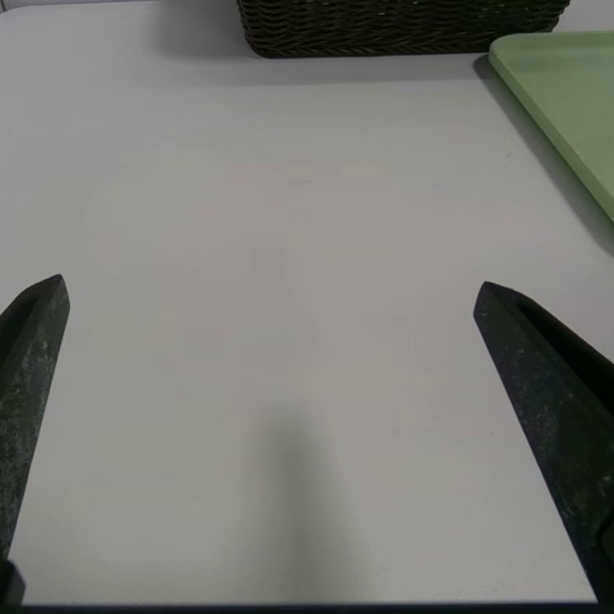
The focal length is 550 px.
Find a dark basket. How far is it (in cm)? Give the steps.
Pixel: (292, 26)
Endpoints: (244, 28), (551, 28)
Size in the image = 551 - 244 = 307 px
True size ≈ 23.0 cm
Distance from the camera = focal length * true size / size in the image = 550 * 23.0 / 307 = 41.2 cm
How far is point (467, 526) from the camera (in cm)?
16.8
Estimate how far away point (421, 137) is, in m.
0.336
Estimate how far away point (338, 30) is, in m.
0.407
